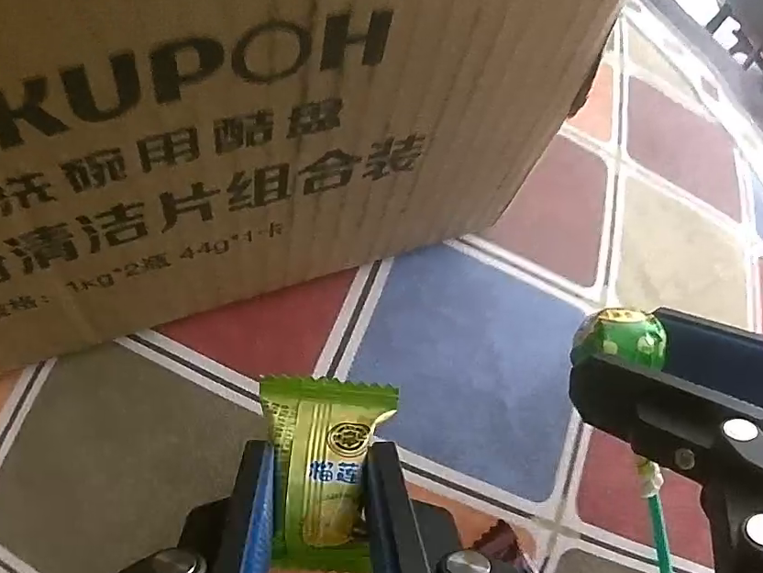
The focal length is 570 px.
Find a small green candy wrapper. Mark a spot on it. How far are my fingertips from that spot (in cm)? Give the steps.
Where the fingertips would meet: pixel (318, 463), depth ≈ 13.1 cm
Small green candy wrapper: pixel (323, 422), depth ≈ 11.8 cm
Forward = object depth − fingertip depth = 11.8 − 13.1 = -1.3 cm
Right of the fingertips ≈ 0.1 cm
Down from the fingertips ≈ -1.2 cm
Distance = √(forward² + right² + down²) = √((-1.3)² + 0.1² + (-1.2)²) = 1.8 cm
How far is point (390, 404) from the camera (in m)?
0.12
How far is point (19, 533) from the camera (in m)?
0.12
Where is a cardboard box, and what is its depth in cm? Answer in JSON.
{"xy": [38, 25], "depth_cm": 5.7}
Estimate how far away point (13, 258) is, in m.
0.10
